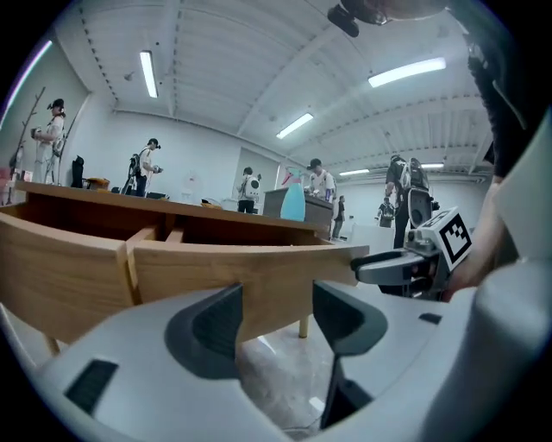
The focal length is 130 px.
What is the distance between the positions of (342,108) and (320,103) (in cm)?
47.5

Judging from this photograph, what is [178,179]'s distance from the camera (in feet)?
9.024

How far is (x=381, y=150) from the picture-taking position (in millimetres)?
2956

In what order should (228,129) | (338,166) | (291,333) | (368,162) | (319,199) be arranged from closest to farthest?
(291,333), (319,199), (228,129), (368,162), (338,166)

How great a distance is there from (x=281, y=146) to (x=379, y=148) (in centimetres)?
302.4

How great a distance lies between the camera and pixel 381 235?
1727mm

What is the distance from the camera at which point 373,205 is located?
170.71 inches

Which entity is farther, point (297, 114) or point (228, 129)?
point (228, 129)

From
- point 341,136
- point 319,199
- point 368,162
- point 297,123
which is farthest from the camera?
point 368,162

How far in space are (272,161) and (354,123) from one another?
9.144 feet

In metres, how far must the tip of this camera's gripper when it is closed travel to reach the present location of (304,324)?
0.458

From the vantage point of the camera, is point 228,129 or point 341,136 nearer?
point 341,136

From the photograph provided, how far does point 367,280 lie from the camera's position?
0.461 feet

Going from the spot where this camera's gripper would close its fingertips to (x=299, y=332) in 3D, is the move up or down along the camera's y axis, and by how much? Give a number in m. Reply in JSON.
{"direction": "down", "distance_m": 0.383}

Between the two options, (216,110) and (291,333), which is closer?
(291,333)

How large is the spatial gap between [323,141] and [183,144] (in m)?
3.695

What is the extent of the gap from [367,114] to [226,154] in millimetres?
3640

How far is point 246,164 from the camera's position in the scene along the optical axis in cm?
378.9

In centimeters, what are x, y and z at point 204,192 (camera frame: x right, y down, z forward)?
(-189.5, -75.5, 315.4)

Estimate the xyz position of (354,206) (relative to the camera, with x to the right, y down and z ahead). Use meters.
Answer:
(3.247, -0.579, 4.942)

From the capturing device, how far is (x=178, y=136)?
2559 mm

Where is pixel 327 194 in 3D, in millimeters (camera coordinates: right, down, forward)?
(632, -325, 1555)

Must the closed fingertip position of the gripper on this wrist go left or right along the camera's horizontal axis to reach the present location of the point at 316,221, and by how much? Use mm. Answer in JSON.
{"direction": "right", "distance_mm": 446}

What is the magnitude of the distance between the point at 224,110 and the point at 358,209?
561.0cm

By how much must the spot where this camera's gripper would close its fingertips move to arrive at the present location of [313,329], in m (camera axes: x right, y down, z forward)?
(0.149, 0.411, 0.342)

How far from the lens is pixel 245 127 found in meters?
2.907

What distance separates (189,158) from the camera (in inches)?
111.24
